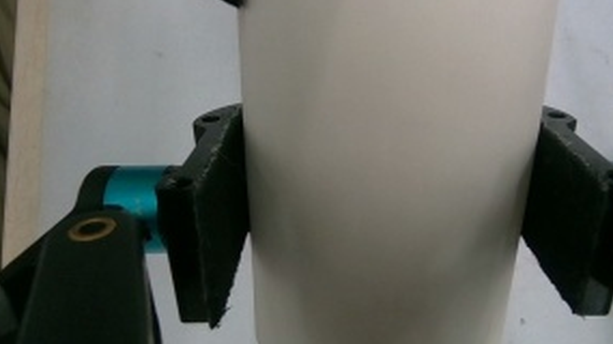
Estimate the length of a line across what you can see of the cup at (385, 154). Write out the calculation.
Physical span ≈ 5.3 cm
Endpoints: (248, 154), (532, 154)
Apparent span = 532 − 248 = 284 px
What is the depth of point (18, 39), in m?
0.194
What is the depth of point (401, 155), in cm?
7.5
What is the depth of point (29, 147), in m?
0.183
